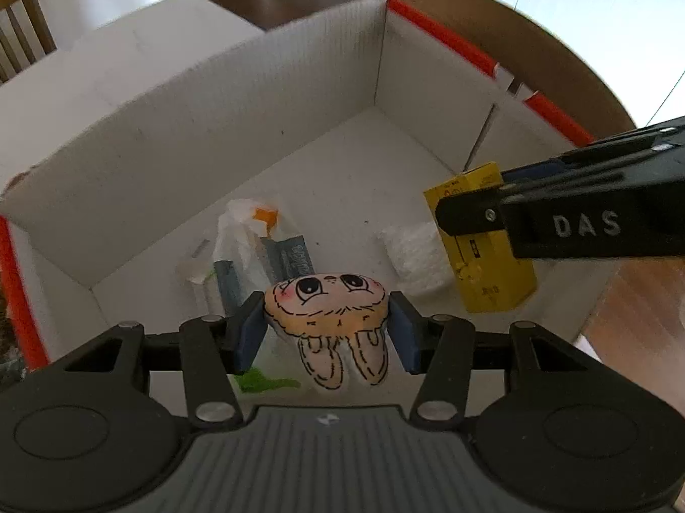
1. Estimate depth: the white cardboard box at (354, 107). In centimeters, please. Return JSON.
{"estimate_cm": 29.5}
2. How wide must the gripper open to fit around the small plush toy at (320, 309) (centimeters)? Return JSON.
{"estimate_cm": 3.8}
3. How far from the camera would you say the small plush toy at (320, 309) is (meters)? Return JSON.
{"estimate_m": 0.128}
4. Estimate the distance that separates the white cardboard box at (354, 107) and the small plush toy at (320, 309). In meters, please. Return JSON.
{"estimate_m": 0.206}
